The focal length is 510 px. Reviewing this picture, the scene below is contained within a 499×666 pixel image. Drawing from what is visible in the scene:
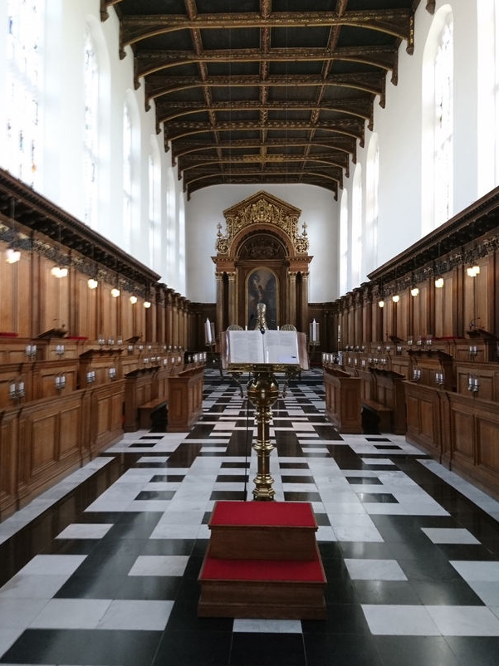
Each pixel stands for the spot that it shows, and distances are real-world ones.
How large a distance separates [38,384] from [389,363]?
9.30 meters

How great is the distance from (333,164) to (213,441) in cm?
1980

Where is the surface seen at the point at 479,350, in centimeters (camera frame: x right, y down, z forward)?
(424, 31, 937)

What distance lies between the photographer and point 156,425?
1018 cm

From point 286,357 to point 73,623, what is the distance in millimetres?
2405

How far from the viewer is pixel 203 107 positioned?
19621 millimetres

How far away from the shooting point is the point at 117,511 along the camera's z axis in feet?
16.7

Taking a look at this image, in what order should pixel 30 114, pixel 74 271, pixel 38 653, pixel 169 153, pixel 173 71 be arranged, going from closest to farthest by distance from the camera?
pixel 38 653 → pixel 30 114 → pixel 74 271 → pixel 173 71 → pixel 169 153

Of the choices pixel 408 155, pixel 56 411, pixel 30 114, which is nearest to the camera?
pixel 56 411

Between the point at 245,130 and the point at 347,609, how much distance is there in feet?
73.4

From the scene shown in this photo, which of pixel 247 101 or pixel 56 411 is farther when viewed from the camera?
pixel 247 101

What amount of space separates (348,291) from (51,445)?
67.6ft

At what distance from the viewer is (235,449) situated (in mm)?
8058

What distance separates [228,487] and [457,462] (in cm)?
298

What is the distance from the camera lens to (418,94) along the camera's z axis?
13.5m

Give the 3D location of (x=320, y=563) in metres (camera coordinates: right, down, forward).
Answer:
(0.47, 1.53, 3.38)

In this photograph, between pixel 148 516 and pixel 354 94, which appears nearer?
pixel 148 516

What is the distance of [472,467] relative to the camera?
238 inches

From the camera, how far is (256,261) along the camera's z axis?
2800cm

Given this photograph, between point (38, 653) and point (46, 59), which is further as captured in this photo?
point (46, 59)

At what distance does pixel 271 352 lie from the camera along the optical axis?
4.31 metres

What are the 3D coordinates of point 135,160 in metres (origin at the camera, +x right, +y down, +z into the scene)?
(-3.87, -5.86, 17.07)

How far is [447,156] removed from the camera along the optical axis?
1230 cm
